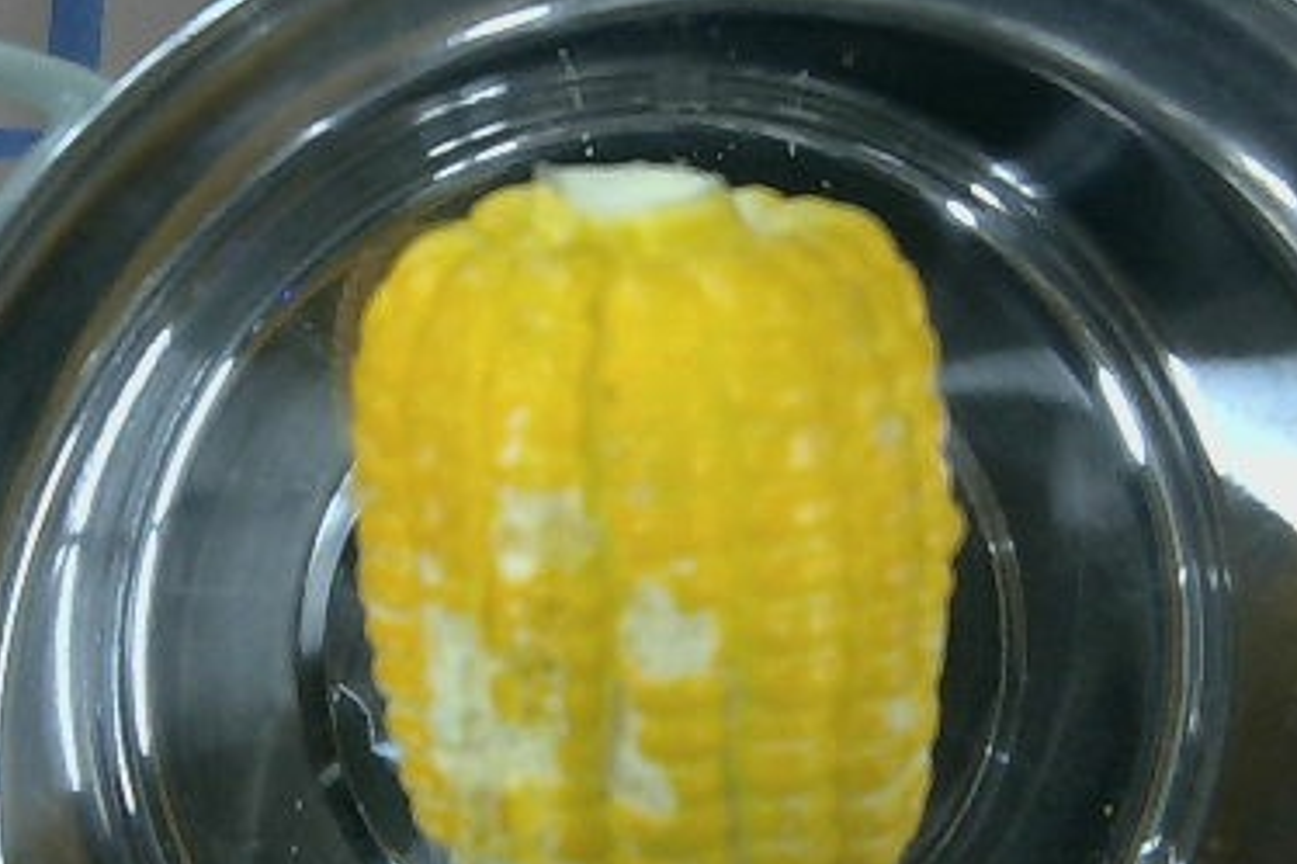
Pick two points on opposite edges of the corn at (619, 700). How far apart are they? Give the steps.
Actual size ≈ 4.5 cm
Edge pixels: (389, 706), (933, 693)
Size in the image = √((933 - 389)² + (706 - 693)²) = 544 px
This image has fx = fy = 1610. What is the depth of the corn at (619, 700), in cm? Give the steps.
Depth = focal length · actual size / size in the image = 1610 · 4.5 / 544 = 13.3 cm
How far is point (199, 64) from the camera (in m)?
0.196
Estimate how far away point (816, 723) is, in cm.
12.7
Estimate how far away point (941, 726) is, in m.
0.315
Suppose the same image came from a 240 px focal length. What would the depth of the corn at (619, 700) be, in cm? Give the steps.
Depth = focal length · actual size / size in the image = 240 · 4.5 / 544 = 2.0 cm
